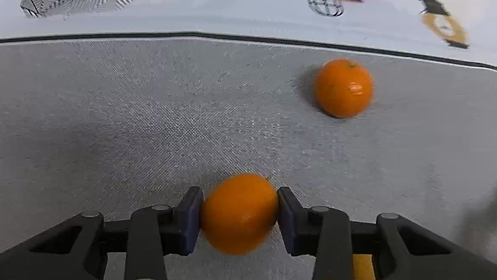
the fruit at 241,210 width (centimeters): 3.6
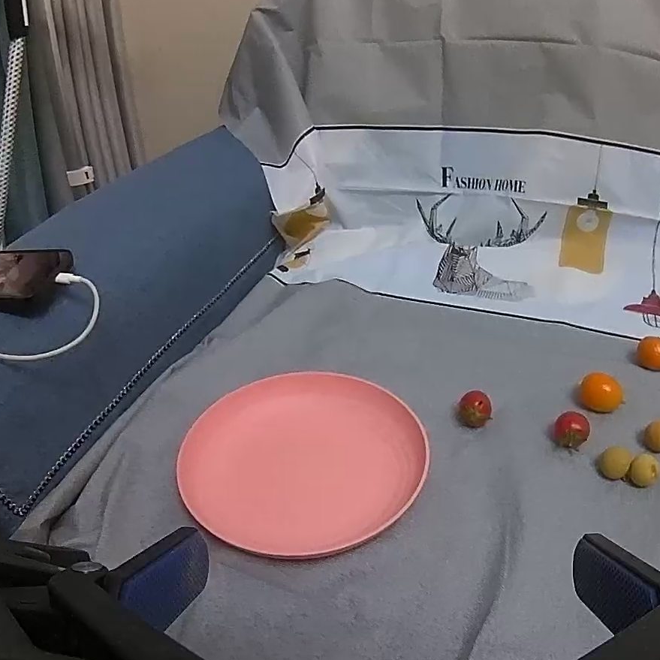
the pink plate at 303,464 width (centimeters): 19.8
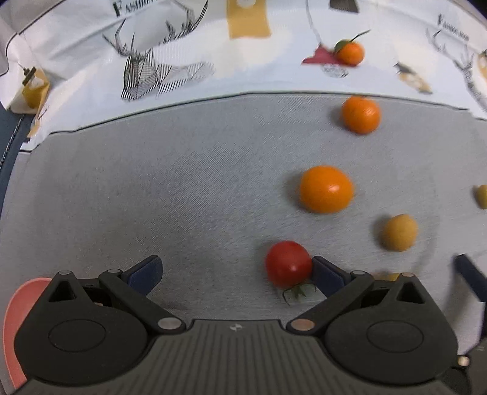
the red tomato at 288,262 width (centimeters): 3.0
